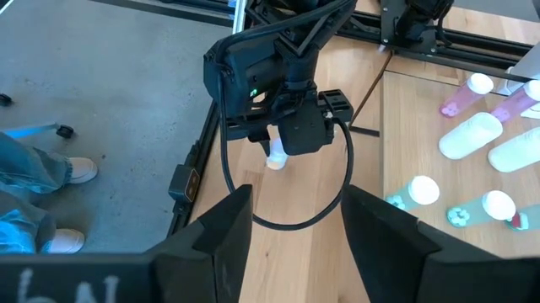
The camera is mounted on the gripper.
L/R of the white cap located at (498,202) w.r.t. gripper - Right
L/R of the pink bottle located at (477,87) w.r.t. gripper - Right
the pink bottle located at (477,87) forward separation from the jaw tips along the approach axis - 23 centimetres
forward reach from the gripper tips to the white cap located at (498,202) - 13 centimetres
